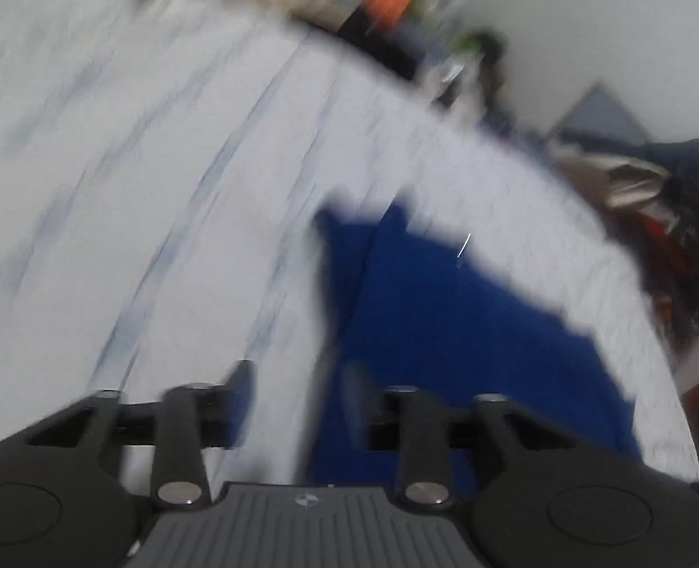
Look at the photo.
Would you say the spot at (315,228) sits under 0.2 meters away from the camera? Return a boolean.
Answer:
false
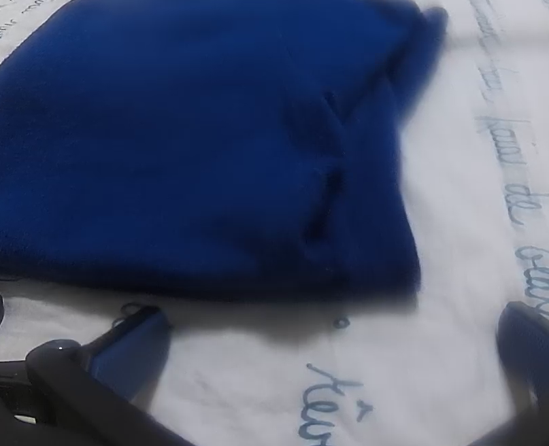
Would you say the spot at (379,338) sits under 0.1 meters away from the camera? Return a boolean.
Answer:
false
